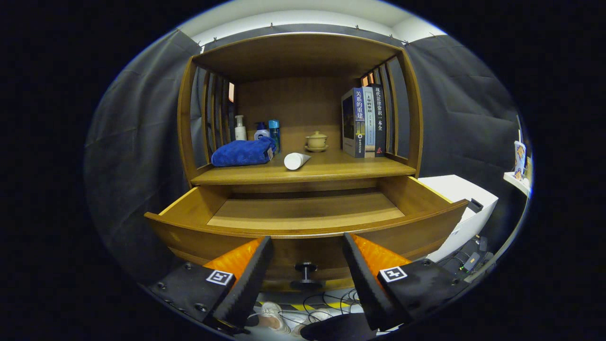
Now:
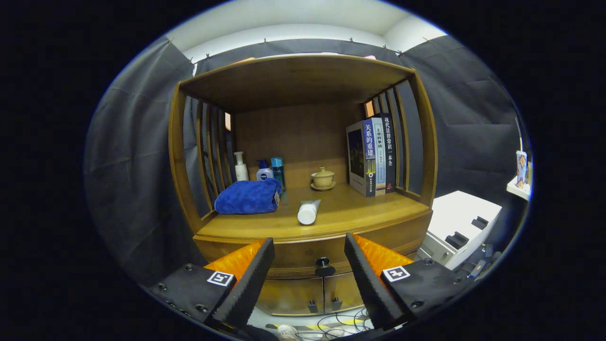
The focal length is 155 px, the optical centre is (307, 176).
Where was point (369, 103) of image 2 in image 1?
[365, 78]
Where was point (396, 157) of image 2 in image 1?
[387, 125]
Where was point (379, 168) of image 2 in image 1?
[368, 131]
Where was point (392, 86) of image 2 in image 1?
[383, 62]
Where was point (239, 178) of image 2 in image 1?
[238, 138]
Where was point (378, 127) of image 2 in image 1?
[368, 95]
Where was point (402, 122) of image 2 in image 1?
[392, 94]
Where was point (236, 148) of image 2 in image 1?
[237, 113]
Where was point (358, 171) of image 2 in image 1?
[349, 134]
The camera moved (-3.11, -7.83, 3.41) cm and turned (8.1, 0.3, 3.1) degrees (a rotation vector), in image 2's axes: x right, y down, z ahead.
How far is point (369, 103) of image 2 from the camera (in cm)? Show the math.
In image 1: (365, 78)
Lens distortion: too large to triangulate
Estimated depth ≈ 53.2 cm
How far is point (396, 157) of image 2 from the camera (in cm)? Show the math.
In image 1: (387, 125)
Lens distortion: too large to triangulate
Estimated depth ≈ 41.3 cm
